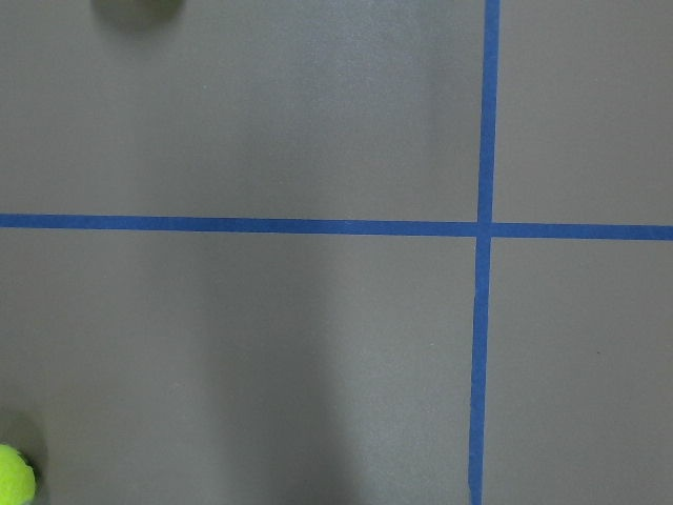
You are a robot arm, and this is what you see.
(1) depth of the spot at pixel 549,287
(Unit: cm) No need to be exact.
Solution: approx. 34 cm
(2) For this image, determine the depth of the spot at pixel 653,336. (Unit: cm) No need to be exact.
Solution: approx. 34 cm
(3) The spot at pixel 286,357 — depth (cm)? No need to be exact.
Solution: approx. 35 cm
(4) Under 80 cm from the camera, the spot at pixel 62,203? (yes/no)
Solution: yes
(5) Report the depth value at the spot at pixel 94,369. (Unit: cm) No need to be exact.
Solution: approx. 36 cm
